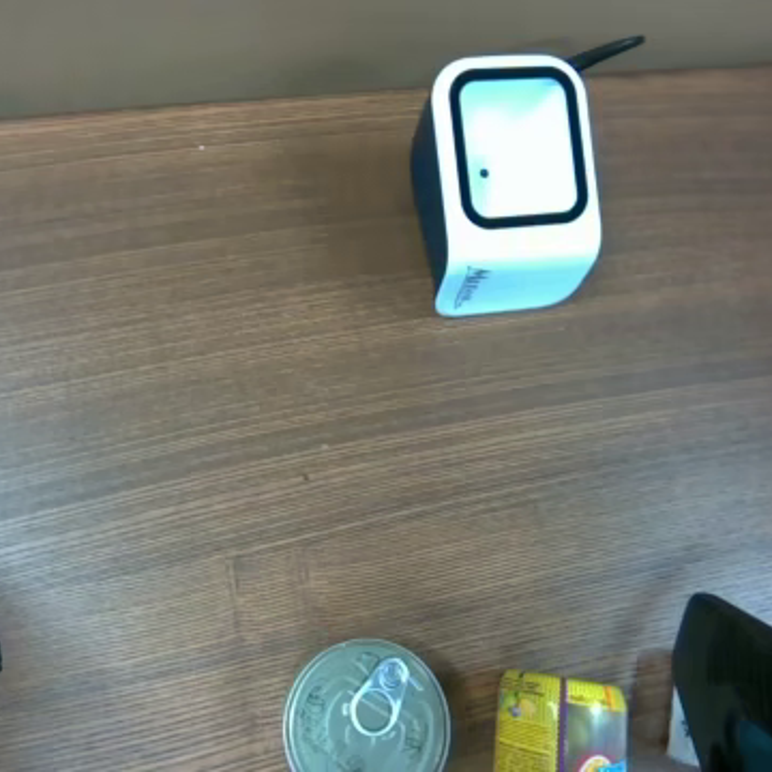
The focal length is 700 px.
the can located at (367, 721) left-right relation to gripper: Right.
the can located at (367, 721) vertical displacement from gripper boresight, wrist camera: Down by 19.9 cm.
